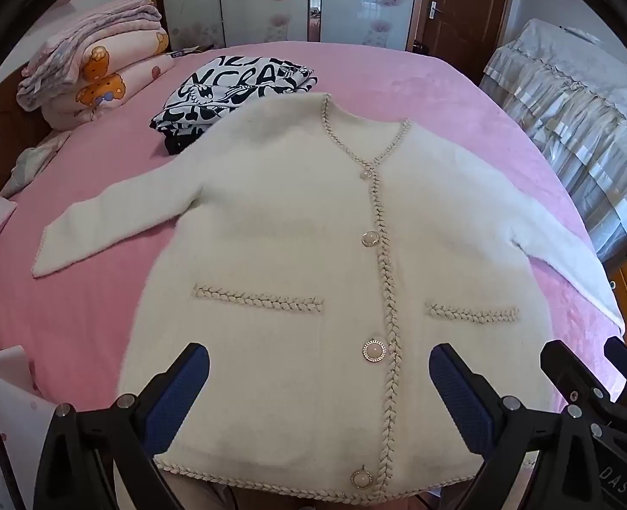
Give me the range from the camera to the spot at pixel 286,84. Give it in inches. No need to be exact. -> 19
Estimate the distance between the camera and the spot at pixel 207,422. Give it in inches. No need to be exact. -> 8
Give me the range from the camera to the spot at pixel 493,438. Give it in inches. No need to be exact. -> 2
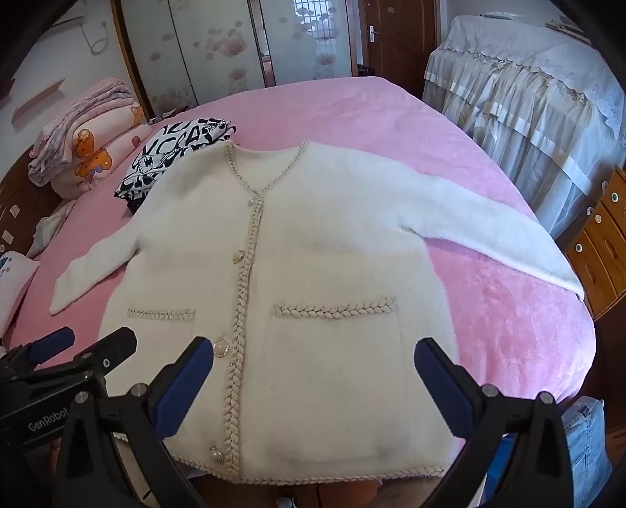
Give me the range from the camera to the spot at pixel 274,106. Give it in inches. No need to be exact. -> 34
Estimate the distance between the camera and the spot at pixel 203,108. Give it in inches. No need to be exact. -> 45
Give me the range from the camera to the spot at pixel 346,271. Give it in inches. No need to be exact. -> 12
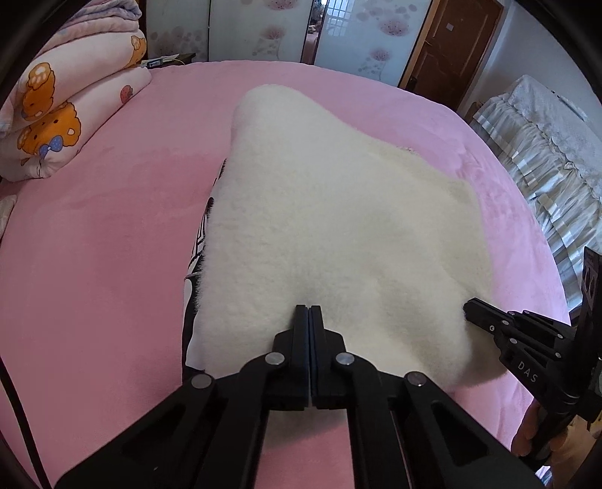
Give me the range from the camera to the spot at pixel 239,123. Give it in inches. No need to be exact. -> 7
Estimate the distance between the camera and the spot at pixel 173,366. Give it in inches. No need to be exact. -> 8
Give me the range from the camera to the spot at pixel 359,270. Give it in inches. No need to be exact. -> 6
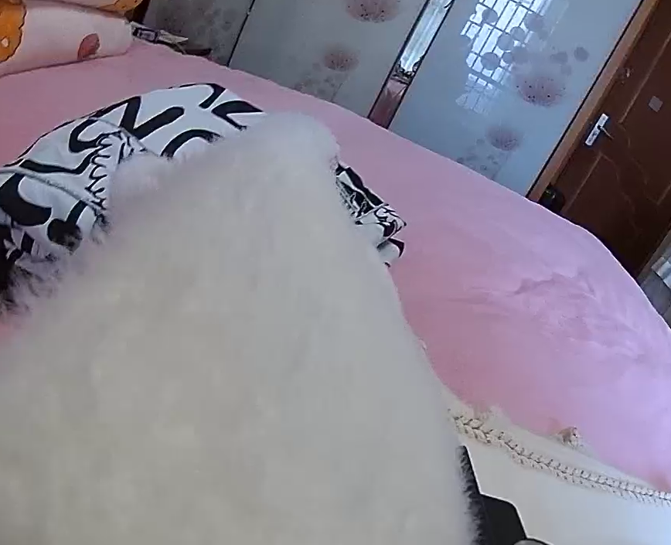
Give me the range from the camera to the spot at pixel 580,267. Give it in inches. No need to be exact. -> 38
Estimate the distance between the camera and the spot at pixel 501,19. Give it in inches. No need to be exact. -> 68
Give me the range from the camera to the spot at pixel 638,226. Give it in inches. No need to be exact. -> 100
